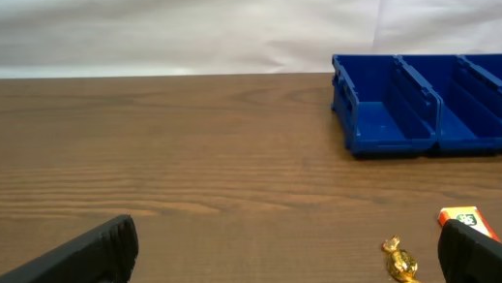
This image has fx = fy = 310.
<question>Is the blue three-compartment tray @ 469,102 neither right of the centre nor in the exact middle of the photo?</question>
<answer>no</answer>
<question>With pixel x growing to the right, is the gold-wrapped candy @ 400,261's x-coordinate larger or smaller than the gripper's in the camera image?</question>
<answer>larger</answer>
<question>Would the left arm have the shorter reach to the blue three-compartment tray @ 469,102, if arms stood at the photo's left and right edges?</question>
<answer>no</answer>
